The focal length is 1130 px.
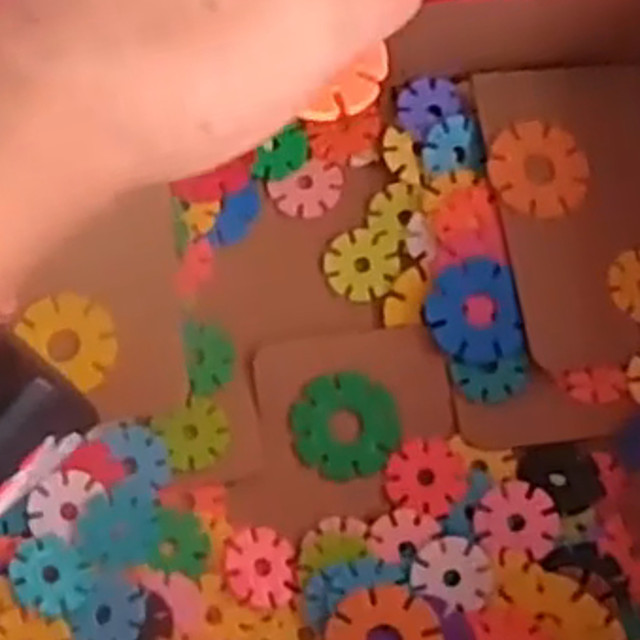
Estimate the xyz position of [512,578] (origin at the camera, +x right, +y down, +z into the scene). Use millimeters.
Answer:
(73, 99, 436)

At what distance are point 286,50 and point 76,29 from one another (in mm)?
40

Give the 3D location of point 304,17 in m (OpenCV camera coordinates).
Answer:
(-0.003, -0.058, 0.220)

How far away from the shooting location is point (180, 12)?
214 millimetres

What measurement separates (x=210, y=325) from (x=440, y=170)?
118mm

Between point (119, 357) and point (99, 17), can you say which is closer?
point (99, 17)

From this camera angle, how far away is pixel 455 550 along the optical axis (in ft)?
1.428

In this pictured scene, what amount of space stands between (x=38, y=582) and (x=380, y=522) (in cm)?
13.5

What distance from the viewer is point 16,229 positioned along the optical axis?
0.713 ft

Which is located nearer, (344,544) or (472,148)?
(344,544)

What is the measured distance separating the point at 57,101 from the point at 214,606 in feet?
0.855

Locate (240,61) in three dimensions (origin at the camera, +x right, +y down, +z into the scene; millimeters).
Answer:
(-15, -49, 218)

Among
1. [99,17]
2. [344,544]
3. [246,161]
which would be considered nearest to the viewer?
[99,17]

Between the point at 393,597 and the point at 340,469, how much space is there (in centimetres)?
5.6

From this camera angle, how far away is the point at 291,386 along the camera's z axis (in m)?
0.460

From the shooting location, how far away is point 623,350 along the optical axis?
468 millimetres

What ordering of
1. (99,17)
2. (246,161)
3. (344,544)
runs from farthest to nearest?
1. (246,161)
2. (344,544)
3. (99,17)

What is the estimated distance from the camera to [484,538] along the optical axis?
444 mm

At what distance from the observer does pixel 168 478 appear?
0.441m

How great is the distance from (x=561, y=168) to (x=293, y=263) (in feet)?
0.387

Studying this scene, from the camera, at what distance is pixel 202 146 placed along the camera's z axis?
0.224 metres

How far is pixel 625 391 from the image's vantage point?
46.5 cm

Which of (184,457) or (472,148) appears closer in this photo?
(184,457)
